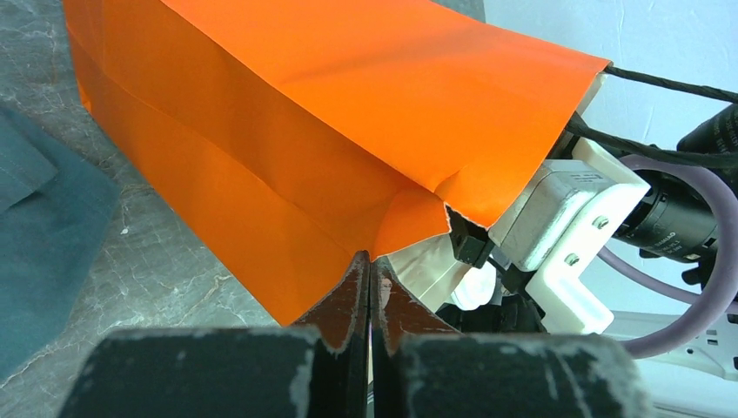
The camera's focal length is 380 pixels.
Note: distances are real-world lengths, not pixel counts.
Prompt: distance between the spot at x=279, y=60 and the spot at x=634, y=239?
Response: 8.7 inches.

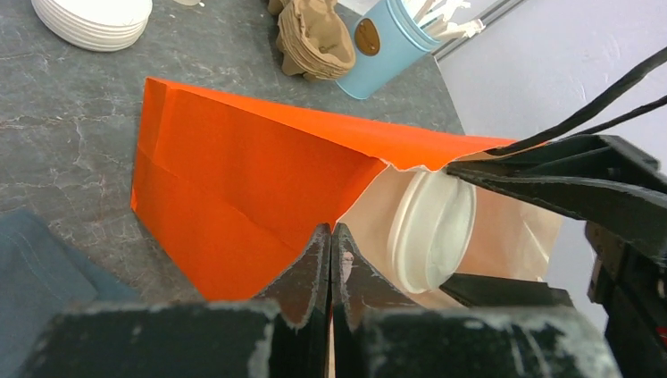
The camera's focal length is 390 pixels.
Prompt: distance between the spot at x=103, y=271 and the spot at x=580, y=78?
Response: 34.5 inches.

